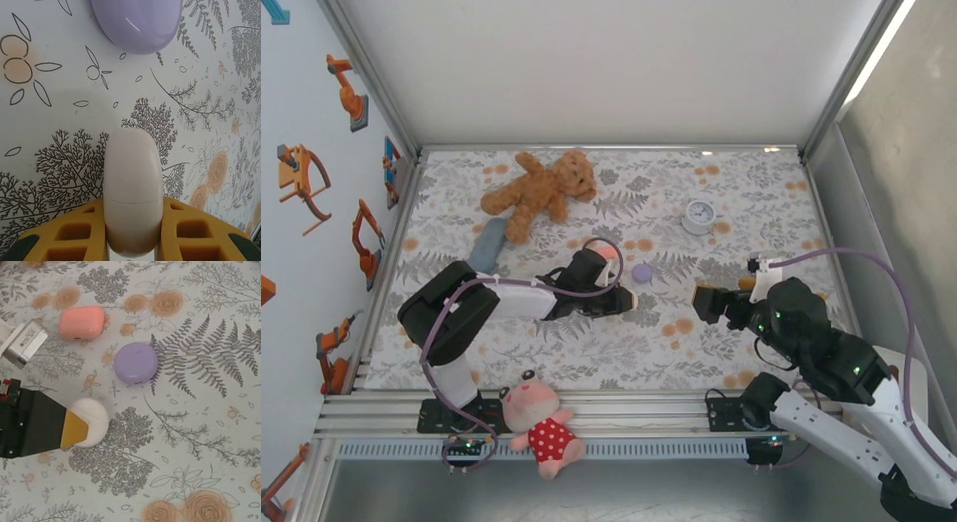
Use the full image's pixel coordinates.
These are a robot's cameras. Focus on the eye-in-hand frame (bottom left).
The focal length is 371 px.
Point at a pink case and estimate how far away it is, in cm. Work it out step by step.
Pixel: (82, 321)
Edges: (59, 323), (104, 323)
Size in pixels = 104 - 59 = 45 px
True size ~ 5.9 cm
Depth = focal length * true size / size in pixels = 371 * 5.9 / 45 = 48.6 cm
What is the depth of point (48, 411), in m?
0.337
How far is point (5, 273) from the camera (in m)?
0.608
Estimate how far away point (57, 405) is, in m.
0.341
